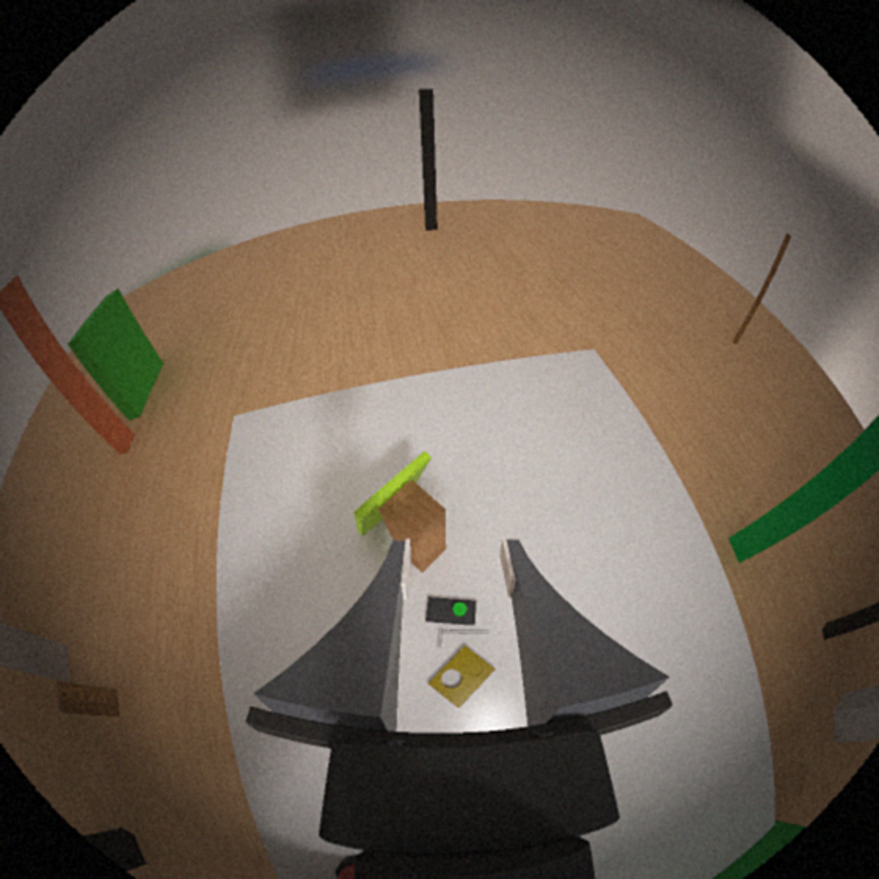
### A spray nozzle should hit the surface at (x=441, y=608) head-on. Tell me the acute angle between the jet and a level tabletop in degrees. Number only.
90

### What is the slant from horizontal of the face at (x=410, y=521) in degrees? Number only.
0

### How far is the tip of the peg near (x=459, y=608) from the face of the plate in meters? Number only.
0.015

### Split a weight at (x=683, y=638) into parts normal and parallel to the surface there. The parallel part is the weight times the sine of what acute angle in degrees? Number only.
0

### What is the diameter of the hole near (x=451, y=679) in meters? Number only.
0.027

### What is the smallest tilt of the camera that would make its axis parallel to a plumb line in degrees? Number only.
35

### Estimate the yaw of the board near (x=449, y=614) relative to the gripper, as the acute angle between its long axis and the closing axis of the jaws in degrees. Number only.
6

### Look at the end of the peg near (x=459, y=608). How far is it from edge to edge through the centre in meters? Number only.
0.018

